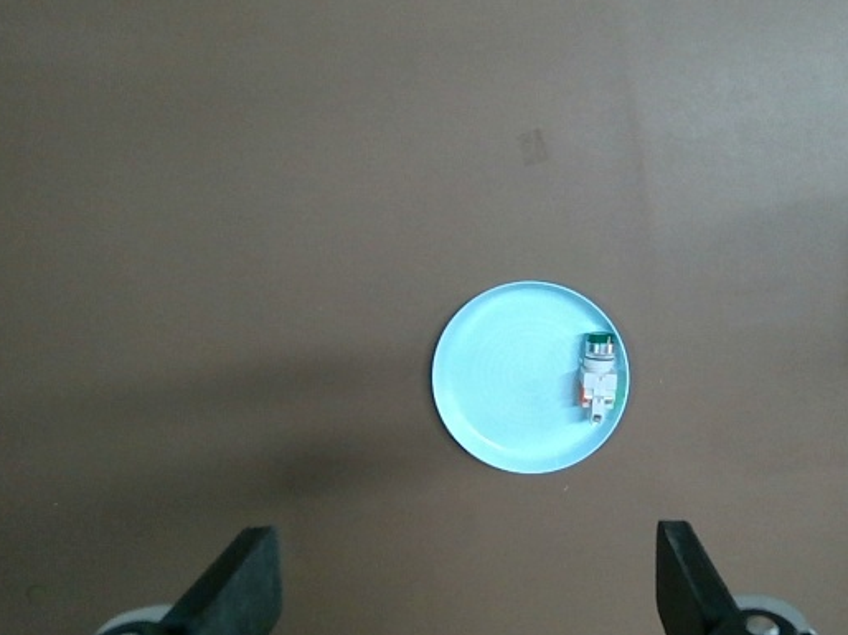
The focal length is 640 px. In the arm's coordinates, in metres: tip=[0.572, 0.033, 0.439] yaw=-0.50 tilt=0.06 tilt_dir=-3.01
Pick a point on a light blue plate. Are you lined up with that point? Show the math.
Light blue plate: at (508, 348)
Going straight down, the gripper lands at: (524, 304)
Error right in the image ~ -0.017 m
Error up in the image ~ -0.042 m
Image right, in the arm's axes = (cos(yaw), sin(yaw)) = (cos(-0.50), sin(-0.50)) = (0.878, -0.479)
Image up, in the arm's axes = (-sin(yaw), cos(yaw)) = (0.479, 0.878)
Move = error right * image right + error up * image up = -0.017 * (0.878, -0.479) + (-0.042) * (0.479, 0.878) = (-0.035, -0.029) m
New position = tip + move = (0.572, 0.033) + (-0.035, -0.029) = (0.537, 0.004) m
Distance to move = sqrt((-0.035)**2 + (-0.029)**2) = 0.045 m
Lined up (within 0.02 m)? 0.045 >= 0.02, so no
